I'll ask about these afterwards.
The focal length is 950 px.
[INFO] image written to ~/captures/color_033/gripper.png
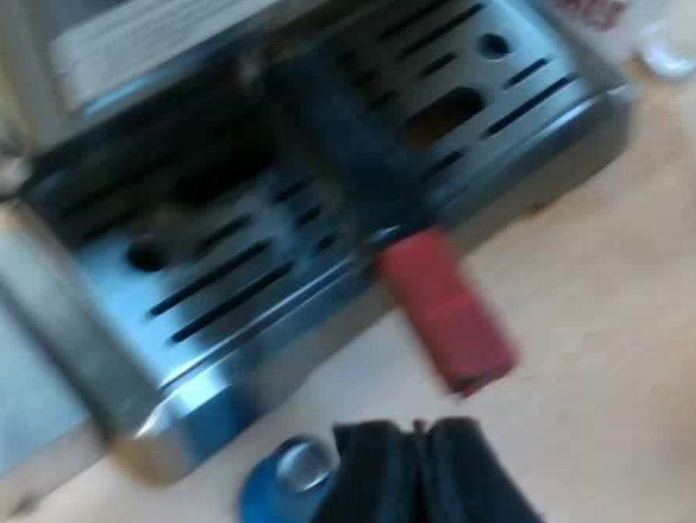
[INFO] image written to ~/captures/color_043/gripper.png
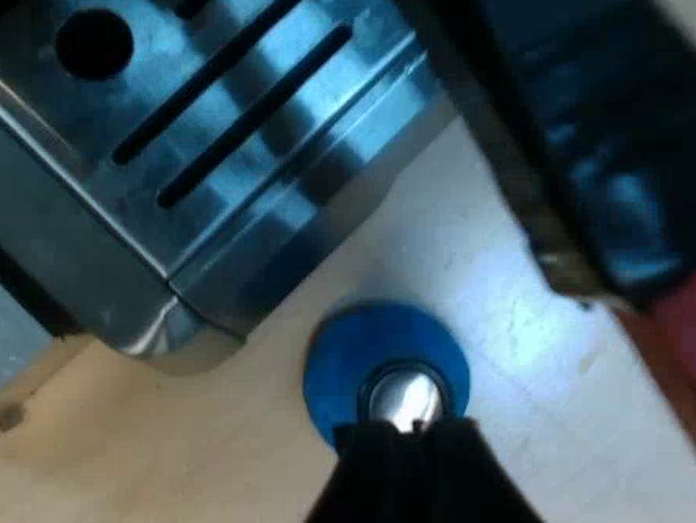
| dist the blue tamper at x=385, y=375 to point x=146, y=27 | 10.4 cm |
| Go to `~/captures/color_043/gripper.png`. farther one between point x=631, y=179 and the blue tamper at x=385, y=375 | the blue tamper at x=385, y=375 |
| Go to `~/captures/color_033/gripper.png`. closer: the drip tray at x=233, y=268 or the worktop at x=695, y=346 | the drip tray |
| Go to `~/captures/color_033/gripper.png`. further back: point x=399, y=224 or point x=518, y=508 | point x=399, y=224 |
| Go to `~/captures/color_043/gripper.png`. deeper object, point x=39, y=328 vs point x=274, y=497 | point x=274, y=497 |
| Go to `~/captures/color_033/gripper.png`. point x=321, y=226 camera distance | 43.2 cm |
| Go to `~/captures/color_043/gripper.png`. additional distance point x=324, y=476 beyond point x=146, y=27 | 5.3 cm |
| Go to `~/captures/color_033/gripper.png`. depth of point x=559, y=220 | 51.3 cm |
